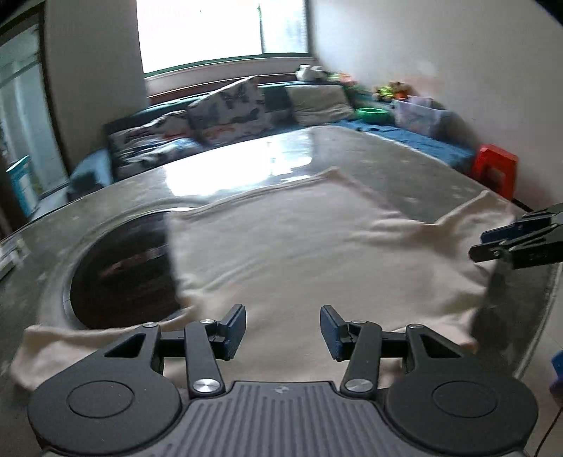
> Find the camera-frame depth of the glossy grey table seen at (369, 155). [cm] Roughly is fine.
~48 cm
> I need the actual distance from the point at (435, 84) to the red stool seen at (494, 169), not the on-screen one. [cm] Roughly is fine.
~85 cm
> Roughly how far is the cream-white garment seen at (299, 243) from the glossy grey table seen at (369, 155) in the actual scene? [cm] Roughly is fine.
~32 cm
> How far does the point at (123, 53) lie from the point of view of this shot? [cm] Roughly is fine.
~118 cm
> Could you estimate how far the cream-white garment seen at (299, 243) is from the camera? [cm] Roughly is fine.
~28 cm
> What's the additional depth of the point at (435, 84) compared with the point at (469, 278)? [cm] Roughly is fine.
~127 cm
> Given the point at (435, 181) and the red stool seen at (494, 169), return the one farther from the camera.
the red stool seen at (494, 169)
